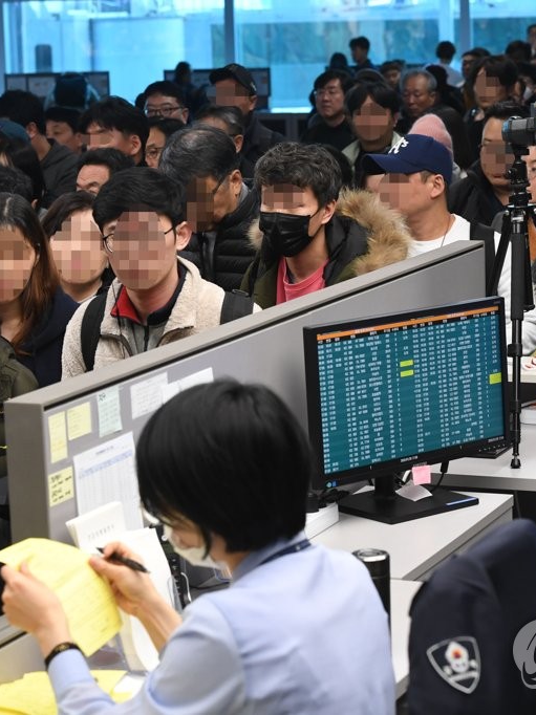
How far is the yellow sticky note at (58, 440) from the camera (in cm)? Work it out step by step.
Edge pixels: (55, 413), (59, 461)
Physical size ≈ 7.7 cm
Apparent size = √((59 - 55)² + (461 - 413)²) = 48 px
Focal length ≈ 1340 px
Depth = focal length × physical size / apparent size = 1340 × 7.7 / 48 = 215.0 cm
